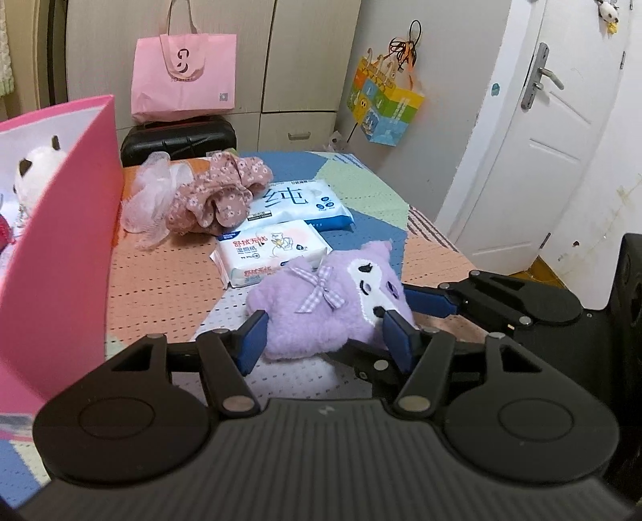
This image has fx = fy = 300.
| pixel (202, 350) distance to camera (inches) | 3.4 |
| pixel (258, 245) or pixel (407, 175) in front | pixel (258, 245) |
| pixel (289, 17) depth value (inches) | 31.5 |
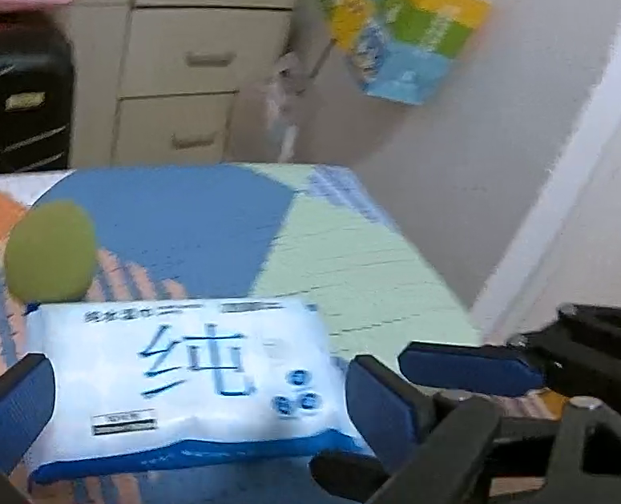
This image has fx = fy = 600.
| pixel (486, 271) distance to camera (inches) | 32.3 |
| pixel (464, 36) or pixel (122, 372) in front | pixel (122, 372) |
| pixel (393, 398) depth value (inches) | 4.5 |
